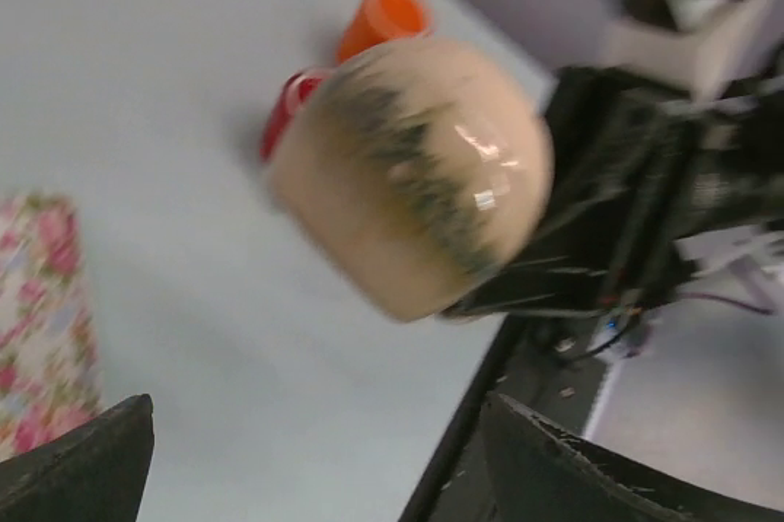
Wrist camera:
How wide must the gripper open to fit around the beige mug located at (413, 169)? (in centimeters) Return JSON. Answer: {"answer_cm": 9}
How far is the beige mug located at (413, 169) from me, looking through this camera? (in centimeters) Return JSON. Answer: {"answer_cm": 19}
